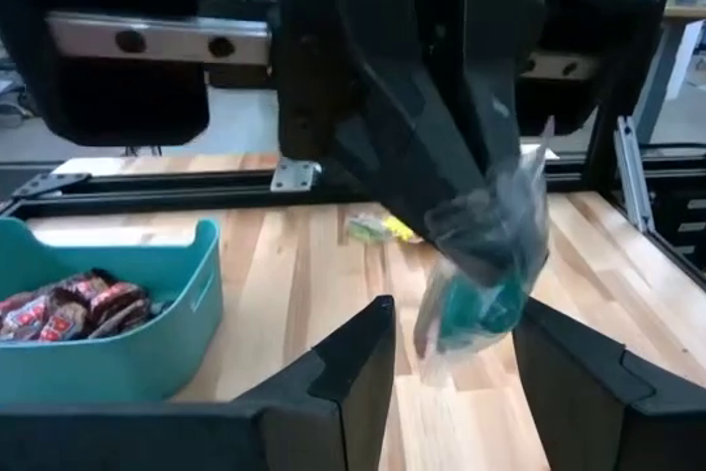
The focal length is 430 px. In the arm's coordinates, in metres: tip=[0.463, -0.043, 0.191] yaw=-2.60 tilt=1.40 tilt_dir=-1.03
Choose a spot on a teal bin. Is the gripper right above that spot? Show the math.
Teal bin: pixel (130, 366)
Where the gripper would land: (456, 313)
Error right in the picture ≈ -0.186 m
Error up in the picture ≈ 0.100 m, after correcting for the viewing angle (in raw pixels, the point is below the landing spot)
Picture right, in the arm's axes = (cos(yaw), sin(yaw)) = (cos(-2.60), sin(-2.60)) = (-0.857, -0.516)
Picture up, in the arm's axes = (-sin(yaw), cos(yaw)) = (0.516, -0.857)
Move = error right · picture right + error up · picture up = -0.186 · (-0.857, -0.516) + 0.100 · (0.516, -0.857) = (0.211, 0.010) m
New position = tip + move = (0.463, -0.043) + (0.211, 0.010) = (0.674, -0.033) m
Distance to move = √(0.211² + 0.010²) = 0.211 m
Lined up (within 0.02 m)? 0.211 ≥ 0.02, so no
